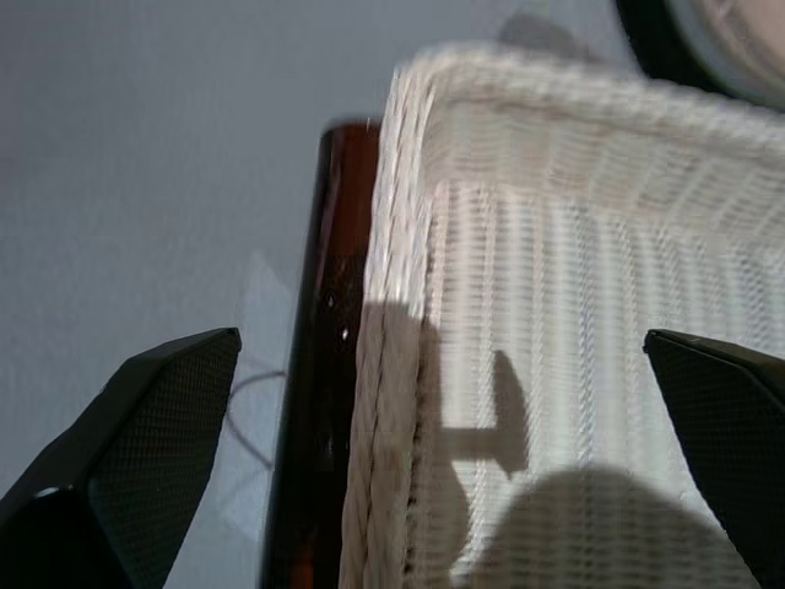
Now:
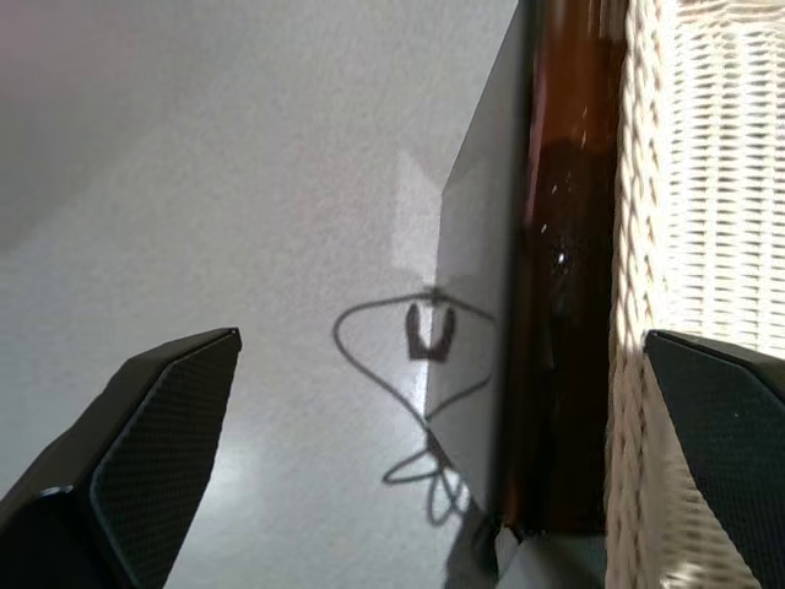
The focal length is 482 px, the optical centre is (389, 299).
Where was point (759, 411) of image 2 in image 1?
on the gripper
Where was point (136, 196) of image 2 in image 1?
out of view
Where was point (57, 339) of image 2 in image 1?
out of view
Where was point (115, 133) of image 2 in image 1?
out of view
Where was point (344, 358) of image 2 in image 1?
hidden
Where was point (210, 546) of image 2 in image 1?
out of view
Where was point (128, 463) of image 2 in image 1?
on the gripper
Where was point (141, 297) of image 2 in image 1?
out of view
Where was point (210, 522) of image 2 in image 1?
out of view
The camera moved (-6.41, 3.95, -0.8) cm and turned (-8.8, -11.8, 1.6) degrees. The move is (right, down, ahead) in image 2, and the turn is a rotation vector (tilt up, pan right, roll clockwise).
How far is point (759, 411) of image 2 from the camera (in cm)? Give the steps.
Match in image 1: it moves with the camera, so can't triangulate
Depth by eye ≈ 7.2 cm
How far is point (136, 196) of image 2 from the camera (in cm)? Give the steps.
Match in image 1: out of view, so can't triangulate
Depth by eye ≈ 67.4 cm
